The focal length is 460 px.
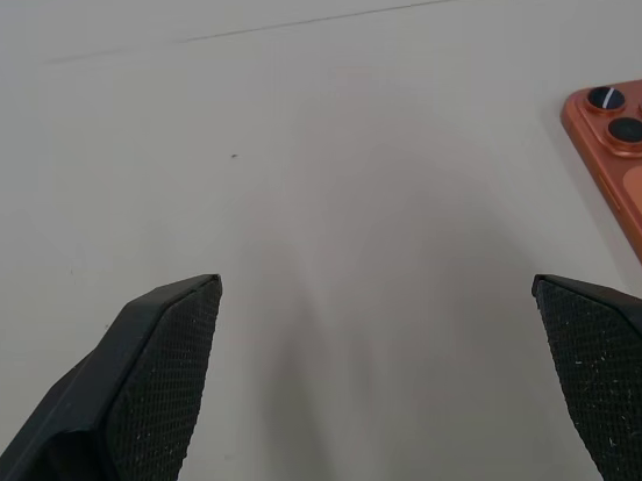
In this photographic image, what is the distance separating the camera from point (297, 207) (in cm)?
17.0

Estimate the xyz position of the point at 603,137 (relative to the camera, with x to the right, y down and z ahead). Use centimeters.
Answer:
(10.6, -3.9, 16.8)

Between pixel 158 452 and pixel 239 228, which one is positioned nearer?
pixel 158 452

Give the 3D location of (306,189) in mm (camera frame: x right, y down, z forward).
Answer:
(-5, -19, 173)

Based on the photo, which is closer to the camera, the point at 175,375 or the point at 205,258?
the point at 175,375

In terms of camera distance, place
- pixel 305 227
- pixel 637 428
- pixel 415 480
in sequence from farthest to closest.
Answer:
pixel 305 227, pixel 415 480, pixel 637 428

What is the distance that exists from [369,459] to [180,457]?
0.064m

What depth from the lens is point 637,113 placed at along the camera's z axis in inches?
6.74

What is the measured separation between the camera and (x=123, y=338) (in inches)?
2.66

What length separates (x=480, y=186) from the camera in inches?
6.65

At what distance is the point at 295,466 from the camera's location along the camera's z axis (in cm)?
12.4

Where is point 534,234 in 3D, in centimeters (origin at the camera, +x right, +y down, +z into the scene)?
(7.4, -0.2, 15.6)

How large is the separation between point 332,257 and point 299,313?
0.023 meters

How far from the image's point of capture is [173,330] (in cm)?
7.5

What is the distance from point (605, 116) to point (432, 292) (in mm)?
101

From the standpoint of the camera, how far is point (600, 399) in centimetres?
7.4

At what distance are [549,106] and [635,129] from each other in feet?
0.115

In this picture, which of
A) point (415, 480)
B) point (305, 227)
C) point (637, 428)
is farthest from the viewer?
point (305, 227)

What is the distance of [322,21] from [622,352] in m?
0.207

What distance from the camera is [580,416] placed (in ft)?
0.263

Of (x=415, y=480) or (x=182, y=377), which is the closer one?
(x=182, y=377)

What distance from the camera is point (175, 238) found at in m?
0.166
